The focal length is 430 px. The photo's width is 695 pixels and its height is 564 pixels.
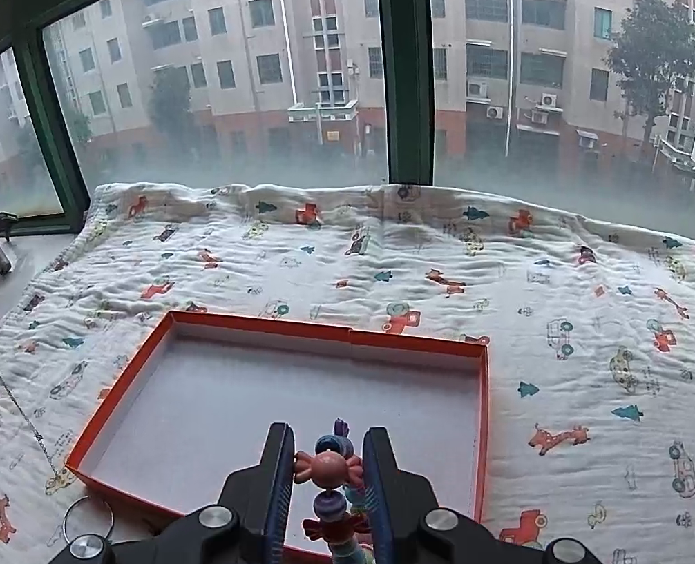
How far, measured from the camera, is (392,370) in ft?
1.170

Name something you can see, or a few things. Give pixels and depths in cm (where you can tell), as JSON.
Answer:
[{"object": "orange-rimmed tray", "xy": [483, 397], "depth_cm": 30.3}, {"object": "colourful bead bracelet", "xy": [327, 469]}, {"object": "printed quilt", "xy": [600, 328], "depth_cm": 37.1}, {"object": "metal ring", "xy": [86, 518]}]

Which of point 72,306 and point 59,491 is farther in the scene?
point 72,306

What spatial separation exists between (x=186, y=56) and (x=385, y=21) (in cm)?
28.6

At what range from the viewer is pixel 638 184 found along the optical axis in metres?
0.475

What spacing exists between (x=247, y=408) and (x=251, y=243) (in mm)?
253

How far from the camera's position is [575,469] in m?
0.261

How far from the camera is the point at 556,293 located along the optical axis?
0.420 m

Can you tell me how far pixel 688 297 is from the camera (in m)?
0.387

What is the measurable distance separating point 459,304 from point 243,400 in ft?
0.750

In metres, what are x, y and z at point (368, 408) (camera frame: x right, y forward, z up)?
(0.017, 0.325, -0.099)

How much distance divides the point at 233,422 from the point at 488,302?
0.271 metres

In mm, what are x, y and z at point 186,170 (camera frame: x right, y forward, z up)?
(-253, 628, 182)

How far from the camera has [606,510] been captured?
229 millimetres

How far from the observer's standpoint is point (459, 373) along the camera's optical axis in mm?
347

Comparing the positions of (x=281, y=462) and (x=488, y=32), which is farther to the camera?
(x=488, y=32)

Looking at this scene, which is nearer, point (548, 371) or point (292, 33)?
point (548, 371)

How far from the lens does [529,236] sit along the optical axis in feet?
1.632
